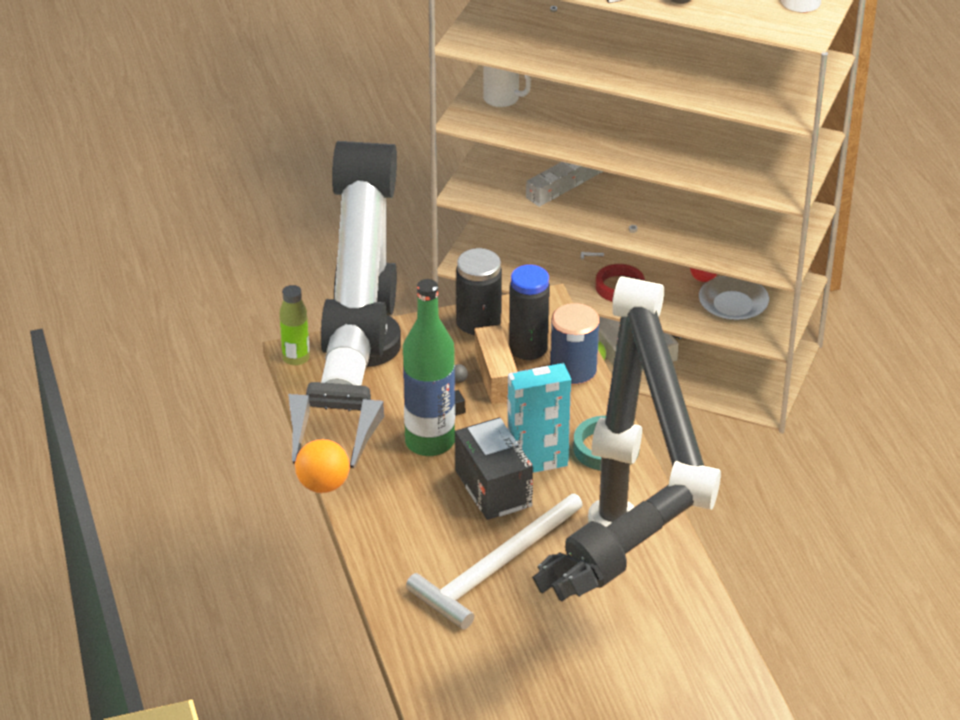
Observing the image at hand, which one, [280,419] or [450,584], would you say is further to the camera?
[280,419]

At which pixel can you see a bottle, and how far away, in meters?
(294, 327), 3.730 meters

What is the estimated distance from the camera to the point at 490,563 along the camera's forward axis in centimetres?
341.8

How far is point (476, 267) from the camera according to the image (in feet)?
12.351

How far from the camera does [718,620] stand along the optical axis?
132.58 inches

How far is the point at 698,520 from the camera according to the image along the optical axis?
4749 millimetres

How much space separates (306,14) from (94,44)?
1.783 feet

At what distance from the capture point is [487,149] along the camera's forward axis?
5059mm

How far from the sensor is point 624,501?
3.447 metres

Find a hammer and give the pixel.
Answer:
(488, 565)

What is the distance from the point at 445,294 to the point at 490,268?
1525 mm

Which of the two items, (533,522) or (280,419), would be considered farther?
(280,419)

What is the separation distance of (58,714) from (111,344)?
1040 mm

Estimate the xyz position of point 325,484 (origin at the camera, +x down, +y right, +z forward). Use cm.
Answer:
(17.4, -21.6, 336.1)

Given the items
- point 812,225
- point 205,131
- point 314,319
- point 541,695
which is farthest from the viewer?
point 205,131

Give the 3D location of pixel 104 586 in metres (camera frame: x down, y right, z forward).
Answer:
(0.309, -0.512, 3.275)

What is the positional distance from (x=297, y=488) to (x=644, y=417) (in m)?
0.739

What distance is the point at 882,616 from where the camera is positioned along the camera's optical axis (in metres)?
4.553

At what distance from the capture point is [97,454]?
489.1 centimetres
